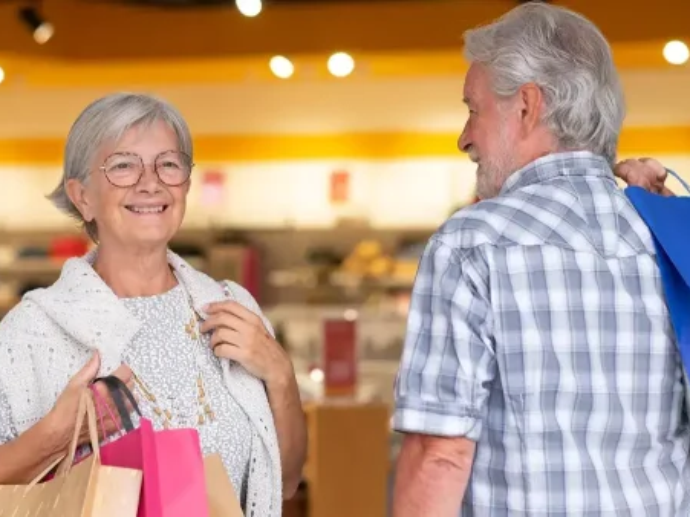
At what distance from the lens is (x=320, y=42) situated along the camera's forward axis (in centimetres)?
1065

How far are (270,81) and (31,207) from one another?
2.66 meters

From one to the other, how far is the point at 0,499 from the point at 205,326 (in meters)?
0.54

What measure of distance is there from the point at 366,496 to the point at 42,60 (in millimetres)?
5091

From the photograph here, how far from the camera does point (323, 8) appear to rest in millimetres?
10625

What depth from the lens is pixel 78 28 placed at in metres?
11.1

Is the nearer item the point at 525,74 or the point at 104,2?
the point at 525,74

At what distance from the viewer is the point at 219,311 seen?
2722 mm

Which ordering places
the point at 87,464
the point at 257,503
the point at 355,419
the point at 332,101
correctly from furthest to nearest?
the point at 332,101 > the point at 355,419 > the point at 257,503 > the point at 87,464

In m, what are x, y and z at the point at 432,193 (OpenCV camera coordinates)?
(0.72, -0.54, 12.62)

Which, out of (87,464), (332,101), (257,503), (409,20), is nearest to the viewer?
(87,464)

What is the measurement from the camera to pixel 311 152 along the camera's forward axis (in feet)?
42.4

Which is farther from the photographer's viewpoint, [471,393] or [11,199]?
[11,199]

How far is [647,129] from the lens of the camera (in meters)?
11.9

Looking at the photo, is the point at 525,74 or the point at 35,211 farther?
the point at 35,211

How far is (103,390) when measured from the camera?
94.1 inches

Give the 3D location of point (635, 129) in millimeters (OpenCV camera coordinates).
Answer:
(2267, -1009, 11896)

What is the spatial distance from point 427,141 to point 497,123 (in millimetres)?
10176

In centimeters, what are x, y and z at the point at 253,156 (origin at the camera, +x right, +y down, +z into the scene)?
(-79, -88, 1310)

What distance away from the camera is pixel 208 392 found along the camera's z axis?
2682mm

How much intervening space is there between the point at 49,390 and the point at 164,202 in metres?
0.38

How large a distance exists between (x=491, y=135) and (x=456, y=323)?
33cm

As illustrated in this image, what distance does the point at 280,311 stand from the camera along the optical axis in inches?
466
